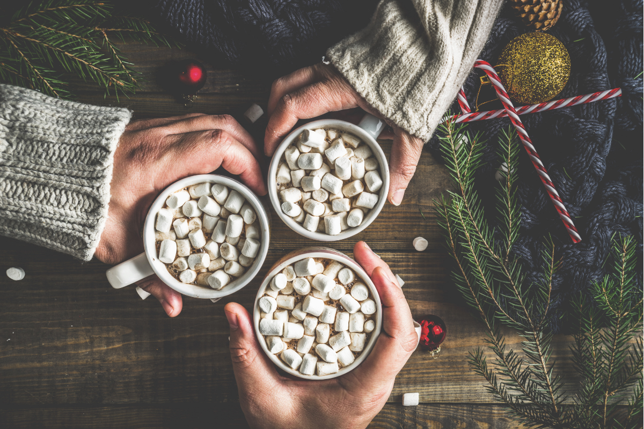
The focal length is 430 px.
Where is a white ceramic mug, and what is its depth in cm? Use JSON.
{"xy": [161, 270], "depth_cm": 32.3}
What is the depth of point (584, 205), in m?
0.374
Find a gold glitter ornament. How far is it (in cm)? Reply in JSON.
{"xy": [534, 67], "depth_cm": 34.9}
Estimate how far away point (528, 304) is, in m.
0.378
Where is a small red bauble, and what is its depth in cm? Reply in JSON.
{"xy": [432, 333], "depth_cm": 37.2}
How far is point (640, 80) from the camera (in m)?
0.361
